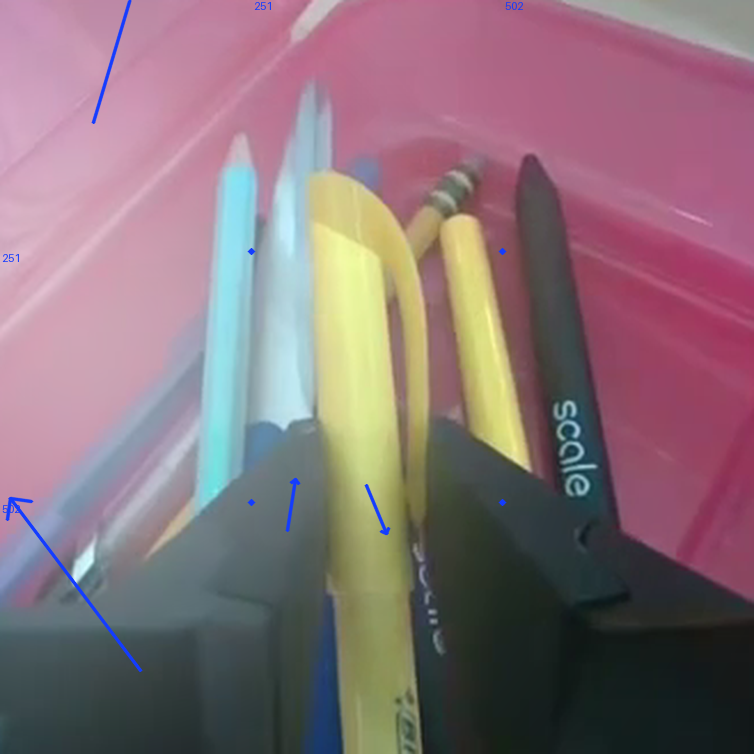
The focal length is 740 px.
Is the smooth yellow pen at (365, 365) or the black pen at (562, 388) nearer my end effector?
the smooth yellow pen
